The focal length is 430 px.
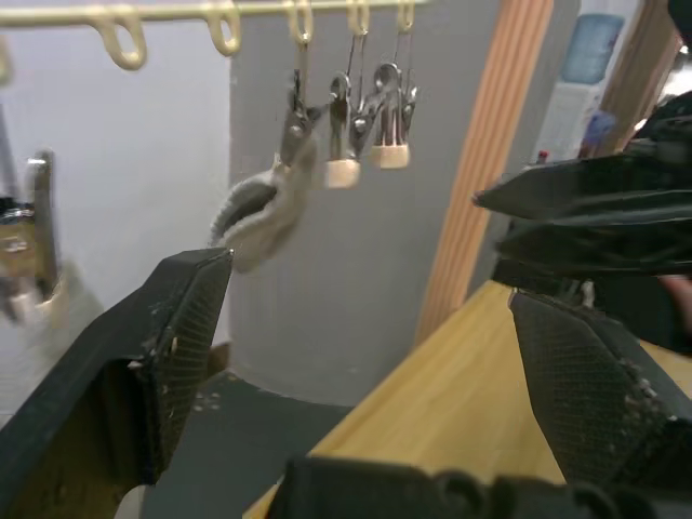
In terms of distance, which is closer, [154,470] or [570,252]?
[154,470]

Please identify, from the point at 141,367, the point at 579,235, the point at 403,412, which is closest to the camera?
the point at 141,367

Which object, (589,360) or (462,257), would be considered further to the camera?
(462,257)

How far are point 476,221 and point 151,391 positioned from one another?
17.79 inches

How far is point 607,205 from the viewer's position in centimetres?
11.8

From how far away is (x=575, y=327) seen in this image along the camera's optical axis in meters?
0.081

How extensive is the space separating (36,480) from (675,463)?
0.292 ft

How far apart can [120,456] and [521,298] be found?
0.094 m

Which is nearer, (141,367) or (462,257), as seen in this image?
(141,367)

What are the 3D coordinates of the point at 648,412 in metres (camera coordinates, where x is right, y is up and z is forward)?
(0.046, -0.023, 0.063)

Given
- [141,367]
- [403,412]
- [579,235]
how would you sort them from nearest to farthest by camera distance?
[141,367]
[579,235]
[403,412]

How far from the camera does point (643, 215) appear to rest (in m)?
0.111

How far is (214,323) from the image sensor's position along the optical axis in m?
0.093

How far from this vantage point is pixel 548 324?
9.1 centimetres

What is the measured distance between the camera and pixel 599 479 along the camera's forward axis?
71mm

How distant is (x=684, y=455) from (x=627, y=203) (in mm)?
76

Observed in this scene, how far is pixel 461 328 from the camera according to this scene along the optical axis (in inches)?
19.25

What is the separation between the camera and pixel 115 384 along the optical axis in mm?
61

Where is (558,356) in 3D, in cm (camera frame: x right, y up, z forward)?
(4.4, -2.0, 8.6)

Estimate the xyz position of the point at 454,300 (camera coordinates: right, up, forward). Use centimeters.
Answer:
(13.3, -4.8, 51.2)

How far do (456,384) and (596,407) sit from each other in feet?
1.139

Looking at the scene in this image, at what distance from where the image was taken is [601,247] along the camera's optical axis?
116 millimetres
